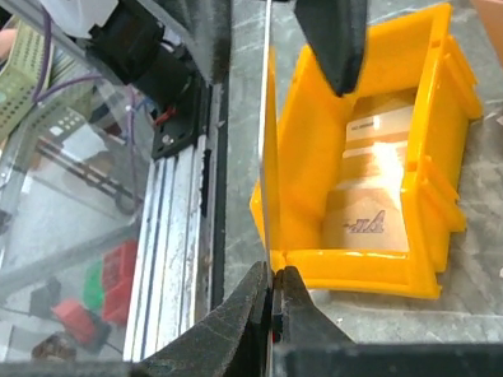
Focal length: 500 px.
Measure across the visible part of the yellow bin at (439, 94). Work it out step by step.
True size ≈ 18.2 cm
Edge pixels: (351, 290), (387, 22)
Size in pixels = √((387 − 351)² + (290 − 22)²) = 270 px
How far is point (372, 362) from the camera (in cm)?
3.4
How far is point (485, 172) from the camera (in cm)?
33.4
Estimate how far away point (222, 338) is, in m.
0.091
